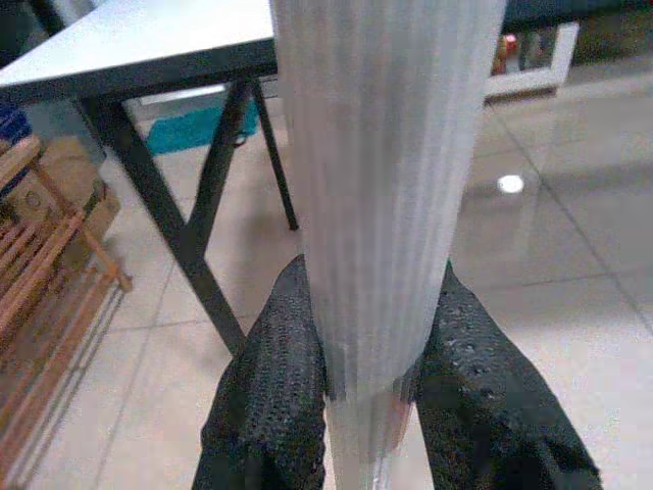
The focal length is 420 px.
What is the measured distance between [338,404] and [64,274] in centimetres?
126.9

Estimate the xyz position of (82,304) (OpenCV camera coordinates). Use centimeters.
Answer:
(-62.2, 14.4, 103.1)

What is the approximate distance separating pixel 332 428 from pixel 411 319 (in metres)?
0.044

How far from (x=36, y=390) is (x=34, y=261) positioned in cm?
28.0

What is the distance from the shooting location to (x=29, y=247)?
975mm

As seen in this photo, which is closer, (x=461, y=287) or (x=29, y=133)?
(x=461, y=287)

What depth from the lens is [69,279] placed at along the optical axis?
1.142 metres

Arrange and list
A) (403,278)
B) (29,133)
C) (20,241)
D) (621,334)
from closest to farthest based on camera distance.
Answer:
(403,278)
(621,334)
(20,241)
(29,133)

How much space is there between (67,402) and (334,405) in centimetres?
109.9

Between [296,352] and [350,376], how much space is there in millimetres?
12

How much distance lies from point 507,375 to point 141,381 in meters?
1.032

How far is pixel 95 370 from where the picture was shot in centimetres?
98.9

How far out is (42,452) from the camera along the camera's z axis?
0.872 meters

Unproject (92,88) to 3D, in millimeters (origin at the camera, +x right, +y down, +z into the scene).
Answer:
(-180, -121, 310)

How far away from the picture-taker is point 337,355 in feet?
0.227

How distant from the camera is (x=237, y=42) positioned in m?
0.279

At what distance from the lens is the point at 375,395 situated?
0.248 ft

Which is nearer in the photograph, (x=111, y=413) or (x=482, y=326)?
(x=482, y=326)

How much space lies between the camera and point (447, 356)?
0.211 ft

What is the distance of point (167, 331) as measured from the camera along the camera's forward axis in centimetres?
102.2

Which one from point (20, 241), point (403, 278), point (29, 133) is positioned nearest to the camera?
point (403, 278)

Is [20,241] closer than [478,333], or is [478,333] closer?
[478,333]

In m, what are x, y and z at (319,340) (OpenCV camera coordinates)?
(-0.002, 0.016, 0.071)
